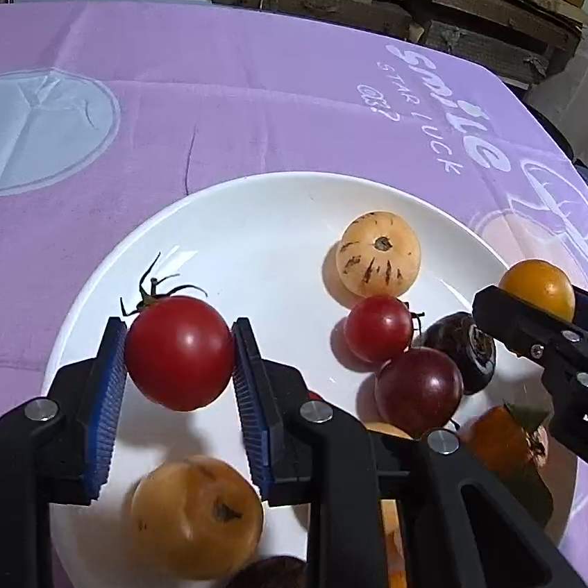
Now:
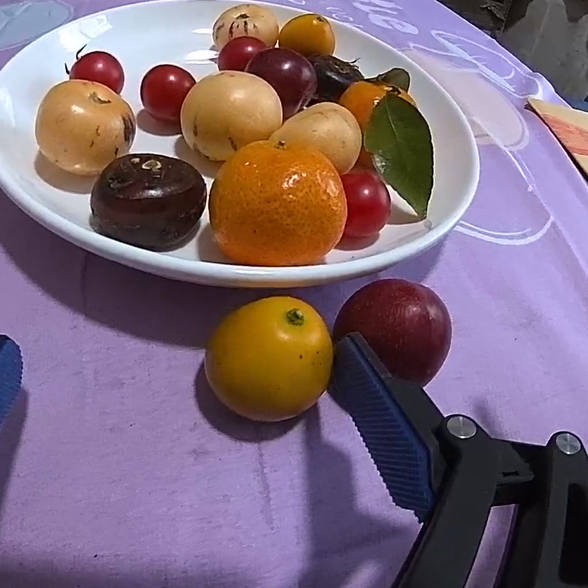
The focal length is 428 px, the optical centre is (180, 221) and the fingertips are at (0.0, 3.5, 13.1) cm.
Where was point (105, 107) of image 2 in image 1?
[231, 526]
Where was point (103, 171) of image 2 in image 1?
out of view
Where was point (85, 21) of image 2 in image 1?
[168, 219]
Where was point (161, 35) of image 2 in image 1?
[262, 241]
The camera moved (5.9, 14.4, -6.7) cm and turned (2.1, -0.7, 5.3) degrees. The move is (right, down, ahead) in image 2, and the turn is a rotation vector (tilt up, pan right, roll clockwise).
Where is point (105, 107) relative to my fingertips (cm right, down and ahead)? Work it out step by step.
Same point in image 1: (231, 526)
Lens distortion: too large to triangulate
Depth by eye ≈ 16.9 cm
Right of the camera ≈ -3.1 cm
Down from the camera ≈ -4.7 cm
Offset = (right, down, depth) - fingertips = (-3.1, -4.7, 16.9) - (0.0, 3.5, 13.1) = (-3.1, -8.2, 3.8) cm
Would closing now pinch that exact spot? no
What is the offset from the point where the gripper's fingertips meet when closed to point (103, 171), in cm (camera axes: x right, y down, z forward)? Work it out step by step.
Same point in image 1: out of view, so can't triangulate
Depth by eye ≈ 16.1 cm
Right of the camera = (x - centre x) * depth / focal length = (103 - 180) * 16.1 / 428 = -2.9 cm
Down from the camera = (y - centre y) * depth / focal length = (171 - 221) * 16.1 / 428 = -1.9 cm
Offset = (right, down, depth) - fingertips = (-2.9, -1.9, 16.1) - (0.0, 3.5, 13.1) = (-2.9, -5.4, 3.0) cm
Would closing now pinch that exact spot? no
